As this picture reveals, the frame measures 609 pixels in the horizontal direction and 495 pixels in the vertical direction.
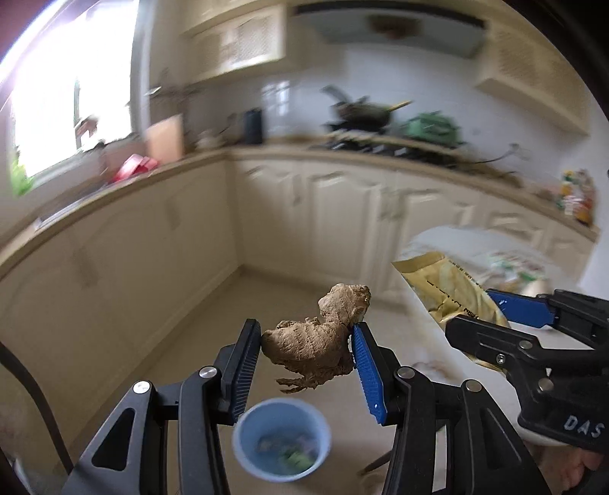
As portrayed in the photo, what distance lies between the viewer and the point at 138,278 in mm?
763

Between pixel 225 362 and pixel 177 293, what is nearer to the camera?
pixel 225 362

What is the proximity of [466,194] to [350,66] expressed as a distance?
1.060 m

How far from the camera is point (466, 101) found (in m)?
0.895

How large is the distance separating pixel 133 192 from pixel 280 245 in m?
0.798

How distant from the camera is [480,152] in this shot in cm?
101.5

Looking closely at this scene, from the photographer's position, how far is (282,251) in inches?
50.95

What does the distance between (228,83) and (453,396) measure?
2028mm

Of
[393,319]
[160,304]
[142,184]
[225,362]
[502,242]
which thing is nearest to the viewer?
[225,362]

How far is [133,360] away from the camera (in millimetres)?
779

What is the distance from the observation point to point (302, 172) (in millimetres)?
1009

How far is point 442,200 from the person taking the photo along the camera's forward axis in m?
0.827

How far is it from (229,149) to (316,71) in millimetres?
797

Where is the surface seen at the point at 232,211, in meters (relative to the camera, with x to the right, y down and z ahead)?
(-0.397, -0.293, 1.239)

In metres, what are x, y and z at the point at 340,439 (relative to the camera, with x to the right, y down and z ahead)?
(0.124, 0.612, 0.662)

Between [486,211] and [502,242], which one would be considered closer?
[502,242]

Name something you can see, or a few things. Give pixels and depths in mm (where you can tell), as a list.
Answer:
- blue bin (282, 439)
- wok (361, 110): 892 mm
- cable (34, 396)
- packet (453, 289)

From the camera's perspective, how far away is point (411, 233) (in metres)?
0.956
